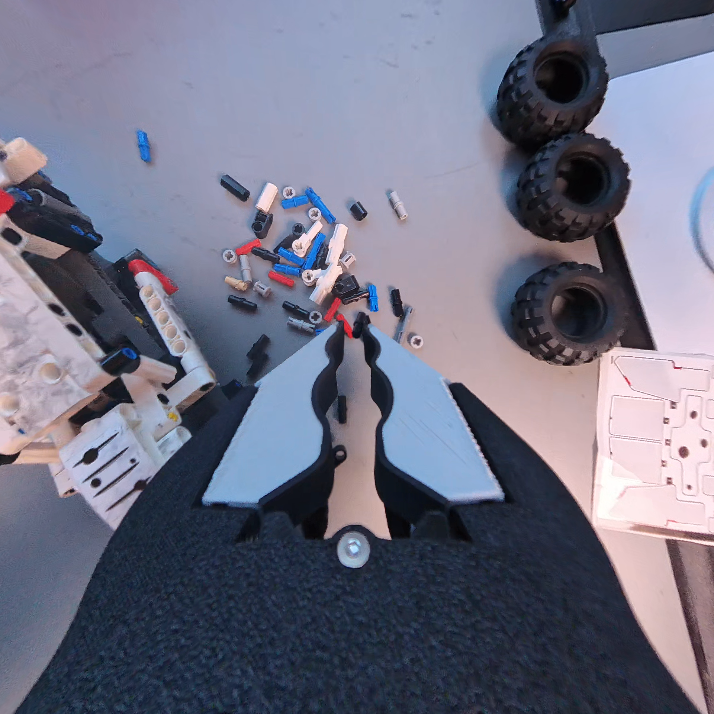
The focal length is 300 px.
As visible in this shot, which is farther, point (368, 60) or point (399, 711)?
point (368, 60)

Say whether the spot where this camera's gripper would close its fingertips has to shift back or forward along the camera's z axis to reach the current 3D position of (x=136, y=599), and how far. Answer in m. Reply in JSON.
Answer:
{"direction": "back", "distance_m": 0.104}

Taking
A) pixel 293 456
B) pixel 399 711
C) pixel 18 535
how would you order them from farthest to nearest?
pixel 18 535 → pixel 293 456 → pixel 399 711

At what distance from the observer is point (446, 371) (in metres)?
0.179

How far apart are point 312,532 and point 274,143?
9.22 inches

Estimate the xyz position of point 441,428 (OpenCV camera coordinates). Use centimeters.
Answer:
(2.3, 1.9, 8.0)

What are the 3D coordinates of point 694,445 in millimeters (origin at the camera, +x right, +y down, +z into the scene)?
(196, 51, 174)

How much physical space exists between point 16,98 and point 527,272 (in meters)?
0.328

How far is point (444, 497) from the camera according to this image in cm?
6.4

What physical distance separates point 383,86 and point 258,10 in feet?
0.301

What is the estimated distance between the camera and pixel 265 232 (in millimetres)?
177

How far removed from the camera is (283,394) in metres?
0.092

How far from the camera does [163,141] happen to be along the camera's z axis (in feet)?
0.599

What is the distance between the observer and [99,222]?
7.09 inches

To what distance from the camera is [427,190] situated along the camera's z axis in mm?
184

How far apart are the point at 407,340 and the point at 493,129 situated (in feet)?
0.464

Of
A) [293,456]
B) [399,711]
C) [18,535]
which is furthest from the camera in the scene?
[18,535]

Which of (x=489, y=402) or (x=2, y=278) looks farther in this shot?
(x=489, y=402)

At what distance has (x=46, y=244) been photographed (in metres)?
0.117

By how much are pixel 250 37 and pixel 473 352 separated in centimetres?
23.8

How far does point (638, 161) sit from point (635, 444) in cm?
17.0

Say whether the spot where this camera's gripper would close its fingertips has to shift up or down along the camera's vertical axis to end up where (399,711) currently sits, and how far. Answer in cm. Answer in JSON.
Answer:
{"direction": "down", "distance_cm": 5.8}

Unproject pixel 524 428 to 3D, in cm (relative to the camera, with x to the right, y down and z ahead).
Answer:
(9.9, 4.3, 17.7)

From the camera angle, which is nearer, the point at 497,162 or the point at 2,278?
the point at 2,278

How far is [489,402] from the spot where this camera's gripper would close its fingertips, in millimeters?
93

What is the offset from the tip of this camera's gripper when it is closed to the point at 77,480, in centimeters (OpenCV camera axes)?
(-9.1, 5.5, -5.5)

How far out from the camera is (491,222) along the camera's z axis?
18.3 centimetres
